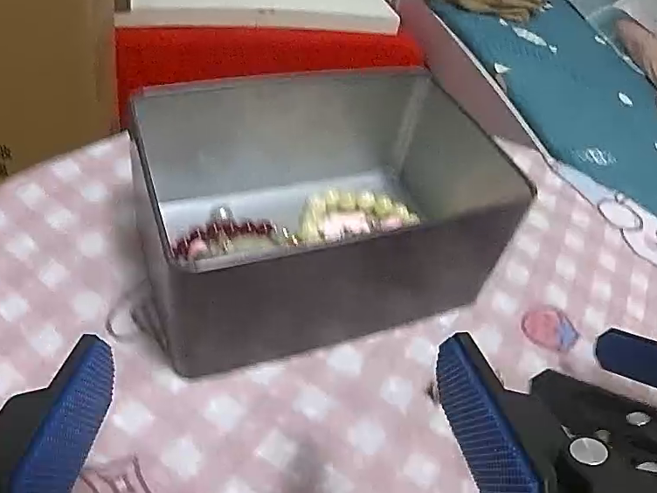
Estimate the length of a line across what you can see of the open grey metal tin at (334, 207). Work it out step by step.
Physical size ~ 11.8 cm
Endpoints: (321, 71), (348, 340)
Size in pixels = sqrt((348 - 321)**2 + (340 - 71)**2) = 270 px
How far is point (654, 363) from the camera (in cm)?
17.5
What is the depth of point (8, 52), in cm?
72.6
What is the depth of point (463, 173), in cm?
24.2
